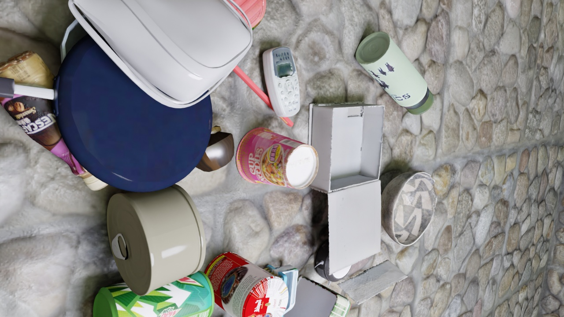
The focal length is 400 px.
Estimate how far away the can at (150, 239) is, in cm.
51.6
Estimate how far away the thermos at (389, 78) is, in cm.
86.0
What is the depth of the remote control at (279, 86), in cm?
66.7
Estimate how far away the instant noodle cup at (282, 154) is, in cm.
64.9
